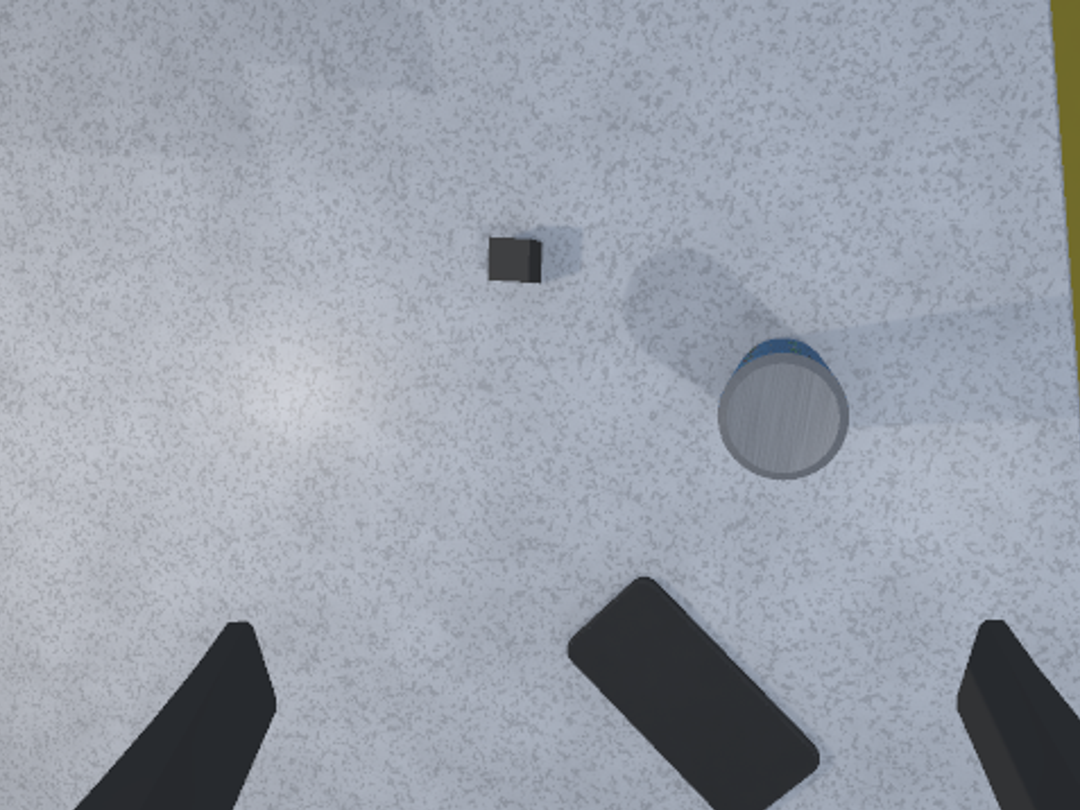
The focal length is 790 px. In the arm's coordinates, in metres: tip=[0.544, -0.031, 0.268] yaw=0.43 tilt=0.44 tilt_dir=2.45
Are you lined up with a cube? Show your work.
Cube: at (515, 259)
Going straight down, the gripper lands at: (723, 425)
Gap right in the picture ≈ -0.126 m
Gap up in the picture ≈ 0.075 m
Picture right, in the arm's axes = (cos(yaw), sin(yaw)) = (cos(0.43), sin(0.43)) = (0.909, 0.417)
Picture up, in the arm's axes = (-sin(yaw), cos(yaw)) = (-0.417, 0.909)
Move = gap right × picture right + gap up × picture up = -0.126 × (0.909, 0.417) + 0.075 × (-0.417, 0.909) = (-0.146, 0.016) m
Target = tip + move = (0.544, -0.031) + (-0.146, 0.016) = (0.398, -0.015) m
Distance to move = √((-0.146)² + 0.016²) = 0.147 m
Lined up (within 0.02 m)? 0.147 ≥ 0.02, so no
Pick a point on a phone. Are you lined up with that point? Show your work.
Phone: at (691, 702)
Going straight down, the gripper lands at: (723, 425)
Gap right in the picture ≈ -0.025 m
Gap up in the picture ≈ -0.190 m
Picture right, in the arm's axes = (cos(yaw), sin(yaw)) = (cos(0.43), sin(0.43)) = (0.909, 0.417)
Picture up, in the arm's axes = (-sin(yaw), cos(yaw)) = (-0.417, 0.909)
Move = gap right × picture right + gap up × picture up = -0.025 × (0.909, 0.417) + (-0.190) × (-0.417, 0.909) = (0.057, -0.183) m
Target = tip + move = (0.544, -0.031) + (0.057, -0.183) = (0.601, -0.214) m
Distance to move = √(0.057² + (-0.183)²) = 0.192 m
Lined up (within 0.02 m)? 0.192 ≥ 0.02, so no
